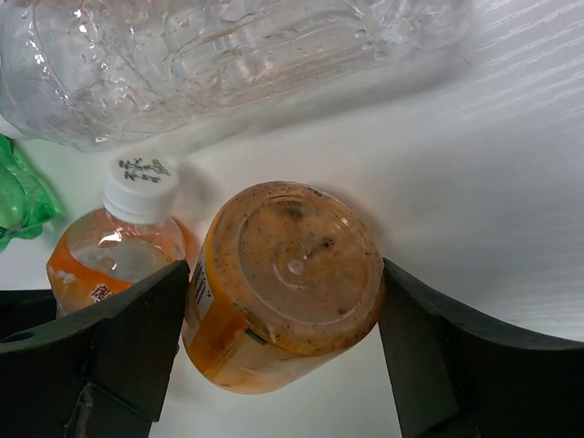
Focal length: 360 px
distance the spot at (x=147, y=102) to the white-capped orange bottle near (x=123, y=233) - 6.8 cm
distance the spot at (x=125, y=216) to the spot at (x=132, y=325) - 8.6 cm
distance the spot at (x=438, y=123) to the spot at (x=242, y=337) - 10.0 cm
